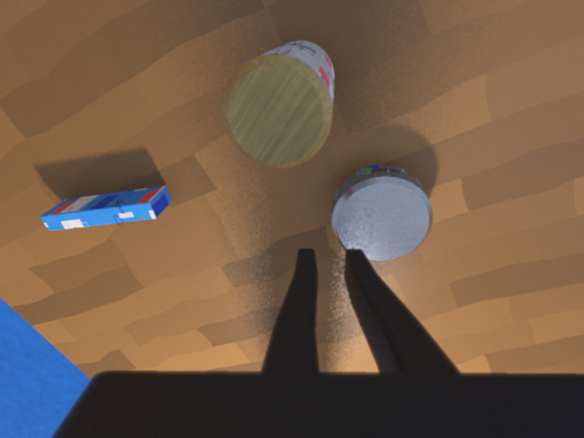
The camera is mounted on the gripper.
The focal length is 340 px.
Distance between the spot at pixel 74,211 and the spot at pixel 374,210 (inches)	10.9 in
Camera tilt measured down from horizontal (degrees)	59°
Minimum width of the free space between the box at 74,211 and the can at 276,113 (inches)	5.5 in
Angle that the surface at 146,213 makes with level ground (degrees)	1°
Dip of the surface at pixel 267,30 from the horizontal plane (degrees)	0°
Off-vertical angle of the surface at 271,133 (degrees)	90°
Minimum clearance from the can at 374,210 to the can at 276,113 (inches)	2.5 in
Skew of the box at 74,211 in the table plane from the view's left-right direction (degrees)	11°
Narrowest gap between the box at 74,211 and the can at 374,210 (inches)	6.3 in
